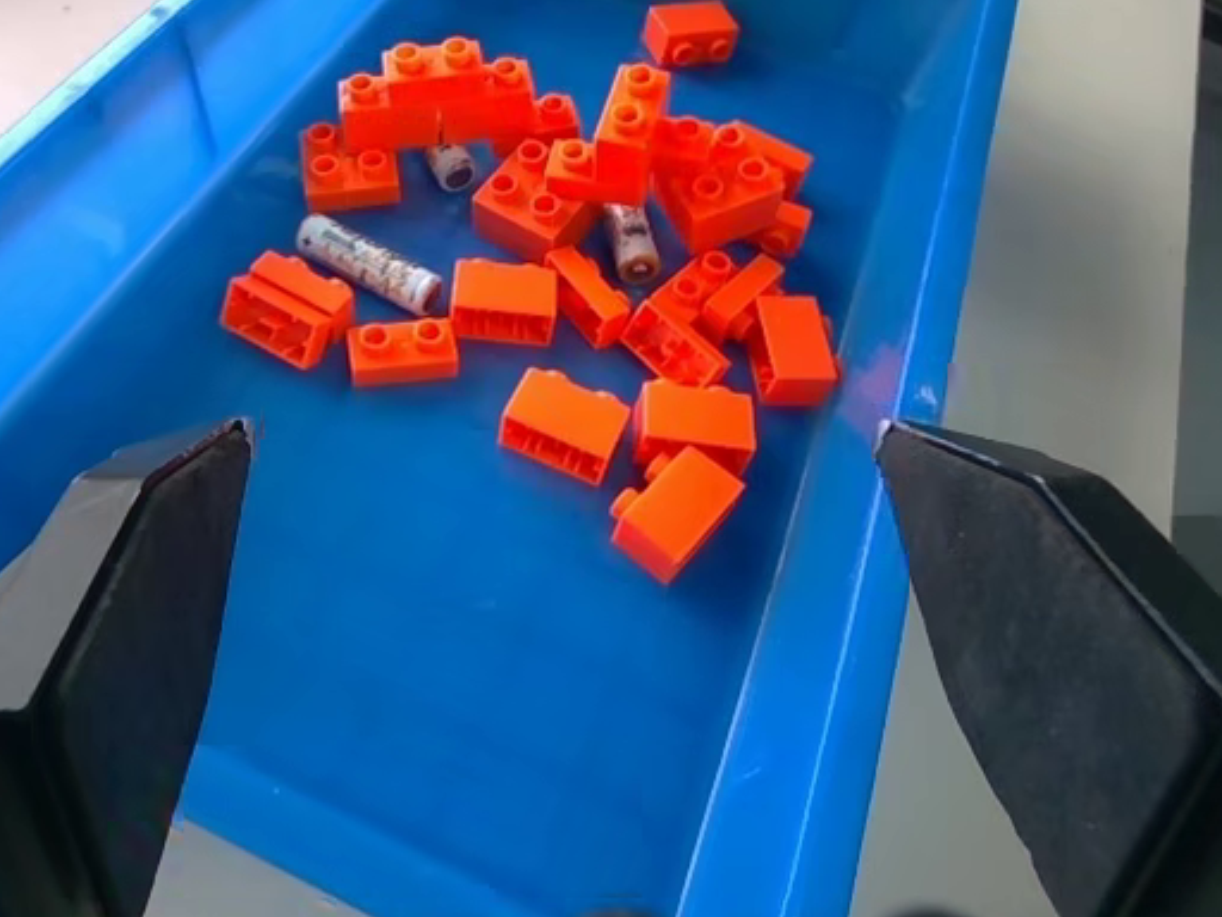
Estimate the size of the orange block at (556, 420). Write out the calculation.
Actual span ≈ 2.9 cm
Opposite edges: (511, 401), (616, 446)
Span in the image = √((616 - 511)² + (446 - 401)²) = 114 px
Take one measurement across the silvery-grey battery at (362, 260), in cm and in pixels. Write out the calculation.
Actual span ≈ 4.6 cm
Opposite edges: (299, 227), (436, 300)
Span in the image = √((436 - 299)² + (300 - 227)²) = 155 px
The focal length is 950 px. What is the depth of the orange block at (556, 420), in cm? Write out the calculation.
Distance from the camera = focal length · actual span / span in the image = 950 · 2.9 / 114 = 24.2 cm
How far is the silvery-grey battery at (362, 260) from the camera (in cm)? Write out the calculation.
Distance from the camera = focal length · actual span / span in the image = 950 · 4.6 / 155 = 28.2 cm
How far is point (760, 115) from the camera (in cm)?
32.7
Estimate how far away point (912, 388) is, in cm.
21.0
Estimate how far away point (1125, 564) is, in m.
0.066
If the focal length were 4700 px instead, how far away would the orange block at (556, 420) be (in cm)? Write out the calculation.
Distance from the camera = focal length · actual span / span in the image = 4700 · 2.9 / 114 = 119.6 cm
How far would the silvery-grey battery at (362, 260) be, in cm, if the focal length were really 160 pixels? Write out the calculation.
Distance from the camera = focal length · actual span / span in the image = 160 · 4.6 / 155 = 4.7 cm
